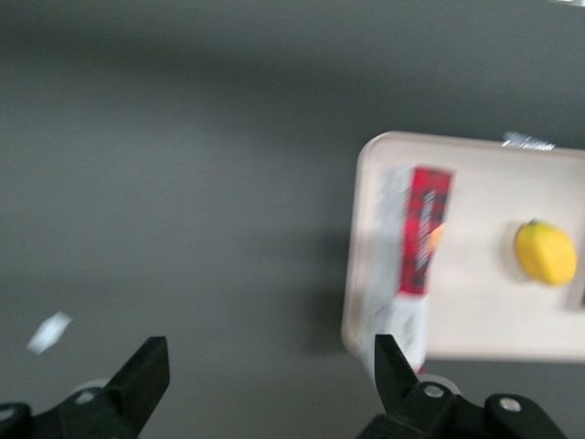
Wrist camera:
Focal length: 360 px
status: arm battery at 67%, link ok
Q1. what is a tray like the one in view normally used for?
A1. It's for holding or carrying small items together.

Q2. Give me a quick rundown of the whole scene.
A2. A pale tray sits on a dark grey surface, holding a yellow lemon-like fruit and a red and white packet. Two black gripper parts show at the bottom edge, and a small whitish piece lies on the surface at the left. The image is a bit blurry.

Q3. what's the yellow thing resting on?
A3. the pale tray

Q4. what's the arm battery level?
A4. 67%

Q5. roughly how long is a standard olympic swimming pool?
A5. 50 metres

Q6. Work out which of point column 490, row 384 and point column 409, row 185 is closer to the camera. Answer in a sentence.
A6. That's point column 409, row 185.

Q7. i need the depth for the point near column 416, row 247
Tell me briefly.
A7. Roughly 34.2 centimetres from the viewpoint.

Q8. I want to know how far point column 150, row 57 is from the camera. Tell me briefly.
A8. 37.6 centimetres, roughly.

